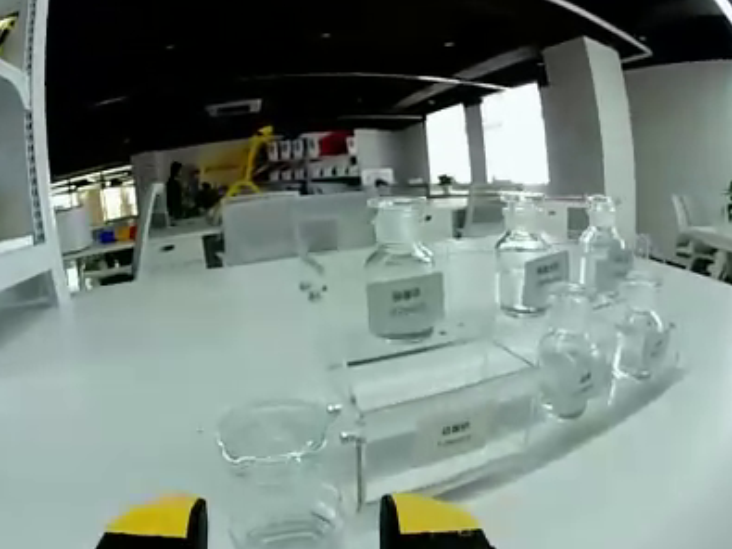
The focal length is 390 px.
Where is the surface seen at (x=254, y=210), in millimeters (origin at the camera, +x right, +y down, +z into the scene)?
(-286, -170, 988)

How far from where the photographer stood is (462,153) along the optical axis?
5.205 meters

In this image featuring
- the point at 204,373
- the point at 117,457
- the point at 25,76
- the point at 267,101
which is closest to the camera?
the point at 117,457

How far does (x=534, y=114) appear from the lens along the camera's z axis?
4392mm

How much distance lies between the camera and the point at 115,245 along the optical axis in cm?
202.9

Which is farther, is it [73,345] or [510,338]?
[73,345]

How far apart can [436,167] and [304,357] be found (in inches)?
218.21

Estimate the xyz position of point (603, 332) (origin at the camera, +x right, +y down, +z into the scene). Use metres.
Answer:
(0.186, 0.039, 0.261)

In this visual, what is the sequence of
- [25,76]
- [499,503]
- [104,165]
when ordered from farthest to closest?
1. [104,165]
2. [25,76]
3. [499,503]

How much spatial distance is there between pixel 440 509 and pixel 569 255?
246 mm

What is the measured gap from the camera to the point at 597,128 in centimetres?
337.2

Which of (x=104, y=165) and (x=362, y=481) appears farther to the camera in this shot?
(x=104, y=165)

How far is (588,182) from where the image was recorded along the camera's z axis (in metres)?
3.664

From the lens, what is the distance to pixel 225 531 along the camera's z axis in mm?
165

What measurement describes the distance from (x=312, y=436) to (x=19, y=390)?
1.330 feet

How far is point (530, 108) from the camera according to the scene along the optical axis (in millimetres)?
4433

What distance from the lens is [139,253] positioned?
1.240 m

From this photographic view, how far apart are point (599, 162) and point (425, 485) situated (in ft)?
14.027

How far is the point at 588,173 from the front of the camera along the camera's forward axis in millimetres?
3638

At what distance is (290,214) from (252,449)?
96.0 centimetres

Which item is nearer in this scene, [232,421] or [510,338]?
[232,421]

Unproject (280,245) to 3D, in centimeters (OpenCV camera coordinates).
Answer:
(-22.3, -7.7, 101.8)

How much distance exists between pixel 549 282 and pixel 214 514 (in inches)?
10.49
